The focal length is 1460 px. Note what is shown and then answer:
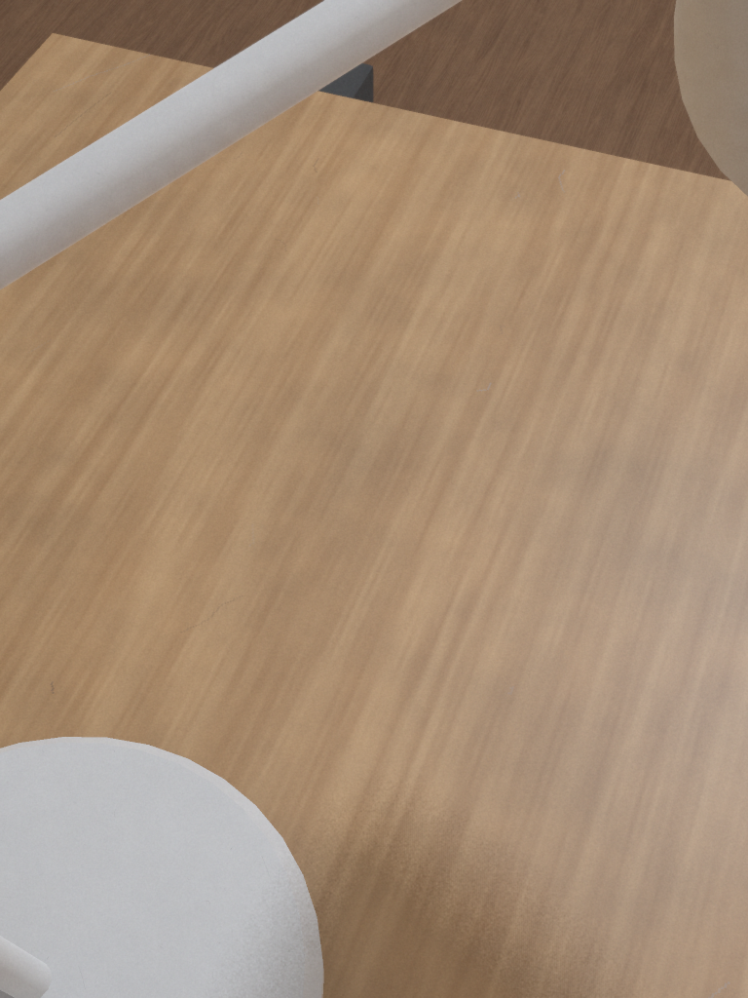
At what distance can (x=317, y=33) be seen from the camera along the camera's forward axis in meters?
0.243

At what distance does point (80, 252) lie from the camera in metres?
0.638

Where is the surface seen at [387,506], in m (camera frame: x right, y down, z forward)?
(0.005, 0.003, 0.546)

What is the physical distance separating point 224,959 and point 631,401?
277mm

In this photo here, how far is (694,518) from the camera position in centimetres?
54.1

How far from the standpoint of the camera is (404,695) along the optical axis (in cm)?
49.3

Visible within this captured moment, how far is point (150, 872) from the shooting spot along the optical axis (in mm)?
434

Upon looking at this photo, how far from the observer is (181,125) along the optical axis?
9.36 inches

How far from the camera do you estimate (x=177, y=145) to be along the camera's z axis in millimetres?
238

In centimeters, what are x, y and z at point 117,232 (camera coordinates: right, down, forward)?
(-11.4, -11.8, 64.7)

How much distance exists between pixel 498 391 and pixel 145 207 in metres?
0.192

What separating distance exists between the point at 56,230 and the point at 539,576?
31.8 cm

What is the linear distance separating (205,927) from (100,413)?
228mm

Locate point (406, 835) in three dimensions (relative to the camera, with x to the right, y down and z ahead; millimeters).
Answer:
(10, 106, 461)

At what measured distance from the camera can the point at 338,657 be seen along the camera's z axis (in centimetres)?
50.3

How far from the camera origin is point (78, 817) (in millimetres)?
446

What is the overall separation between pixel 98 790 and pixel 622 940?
166mm

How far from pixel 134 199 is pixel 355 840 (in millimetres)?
272

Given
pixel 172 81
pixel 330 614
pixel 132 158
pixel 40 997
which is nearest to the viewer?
pixel 132 158

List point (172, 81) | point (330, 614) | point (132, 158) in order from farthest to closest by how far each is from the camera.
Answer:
point (172, 81) > point (330, 614) > point (132, 158)

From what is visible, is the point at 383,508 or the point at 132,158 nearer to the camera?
the point at 132,158

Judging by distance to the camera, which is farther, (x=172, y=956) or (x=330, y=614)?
(x=330, y=614)

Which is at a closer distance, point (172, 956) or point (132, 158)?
point (132, 158)
